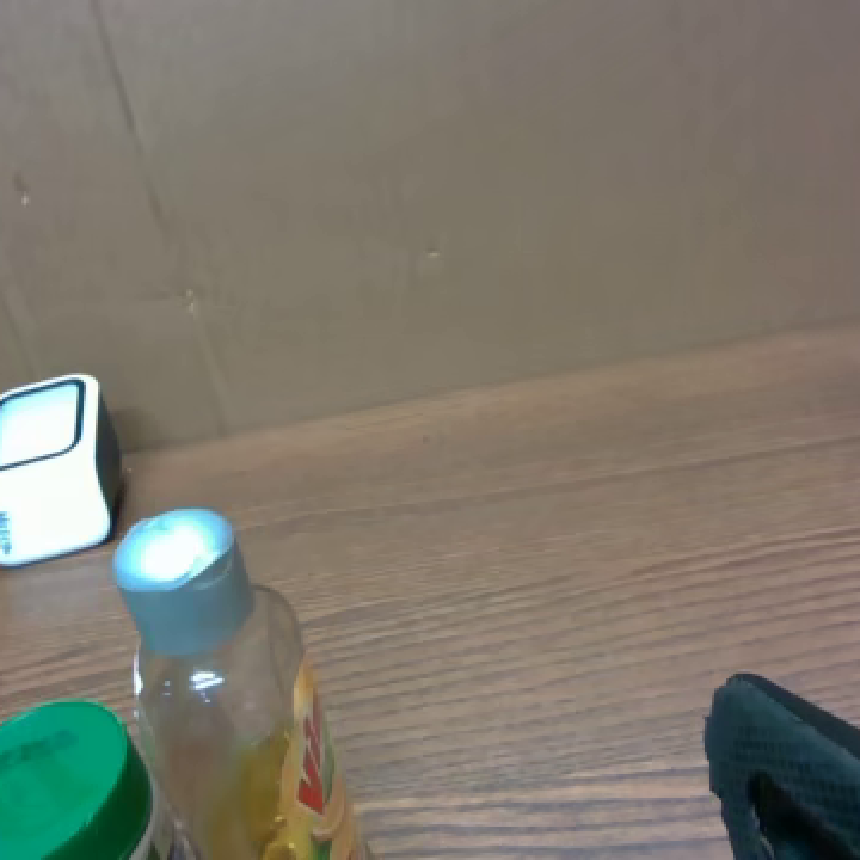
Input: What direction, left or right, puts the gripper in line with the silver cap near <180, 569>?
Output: left
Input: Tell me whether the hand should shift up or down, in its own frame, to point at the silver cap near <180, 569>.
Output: down
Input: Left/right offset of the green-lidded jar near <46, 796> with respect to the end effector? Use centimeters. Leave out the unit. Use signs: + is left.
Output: 8.9
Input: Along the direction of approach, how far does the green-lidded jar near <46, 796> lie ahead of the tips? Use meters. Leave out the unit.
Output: 0.093
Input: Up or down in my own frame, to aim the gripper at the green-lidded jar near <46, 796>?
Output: down
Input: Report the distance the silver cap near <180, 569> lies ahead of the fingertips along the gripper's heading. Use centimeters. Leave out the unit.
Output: 8.0
